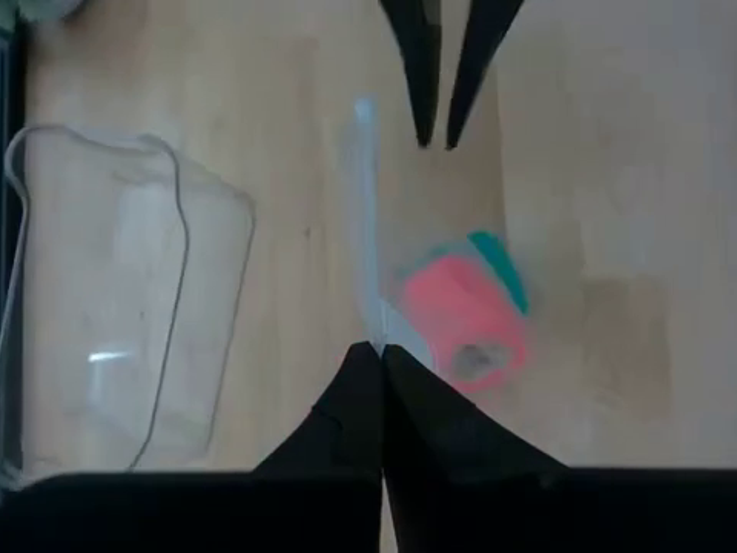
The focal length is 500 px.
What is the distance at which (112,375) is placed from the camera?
1.438 feet

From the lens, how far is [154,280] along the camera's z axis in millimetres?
430

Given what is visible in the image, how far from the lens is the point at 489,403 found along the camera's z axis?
332mm

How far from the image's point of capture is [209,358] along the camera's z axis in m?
0.41

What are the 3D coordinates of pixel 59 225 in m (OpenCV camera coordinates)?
(-0.310, -0.052, 0.474)

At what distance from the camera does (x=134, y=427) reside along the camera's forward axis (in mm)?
426

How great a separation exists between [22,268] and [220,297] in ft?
0.82

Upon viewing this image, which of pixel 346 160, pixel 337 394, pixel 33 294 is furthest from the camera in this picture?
pixel 33 294

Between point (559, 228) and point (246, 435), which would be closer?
point (559, 228)

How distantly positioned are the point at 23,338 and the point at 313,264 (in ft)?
1.10

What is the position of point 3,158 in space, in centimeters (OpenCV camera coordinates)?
(-37.9, -12.2, 48.6)

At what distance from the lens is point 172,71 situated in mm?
439

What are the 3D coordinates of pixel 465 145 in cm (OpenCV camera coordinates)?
(6.7, -9.1, 35.0)

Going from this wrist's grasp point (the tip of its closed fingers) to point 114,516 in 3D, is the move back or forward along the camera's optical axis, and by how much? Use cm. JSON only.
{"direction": "back", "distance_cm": 7.6}

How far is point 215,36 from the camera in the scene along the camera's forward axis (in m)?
0.42

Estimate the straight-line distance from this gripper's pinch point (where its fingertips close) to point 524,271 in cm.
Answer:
24.4

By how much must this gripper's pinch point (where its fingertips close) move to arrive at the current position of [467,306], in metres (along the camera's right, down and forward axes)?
(0.064, 0.000, 0.230)

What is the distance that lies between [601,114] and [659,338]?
0.467ft

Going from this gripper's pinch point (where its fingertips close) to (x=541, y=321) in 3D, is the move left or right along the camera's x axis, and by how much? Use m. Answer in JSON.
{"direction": "right", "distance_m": 0.108}

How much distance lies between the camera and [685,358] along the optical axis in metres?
0.30

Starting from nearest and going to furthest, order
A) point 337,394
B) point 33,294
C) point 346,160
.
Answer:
point 337,394 < point 346,160 < point 33,294

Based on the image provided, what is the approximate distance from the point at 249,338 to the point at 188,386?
0.240ft

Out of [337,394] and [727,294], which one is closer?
[337,394]

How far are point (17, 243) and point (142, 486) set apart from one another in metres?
0.57

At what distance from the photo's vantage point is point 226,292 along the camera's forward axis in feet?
1.33

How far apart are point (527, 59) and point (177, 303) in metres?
0.33
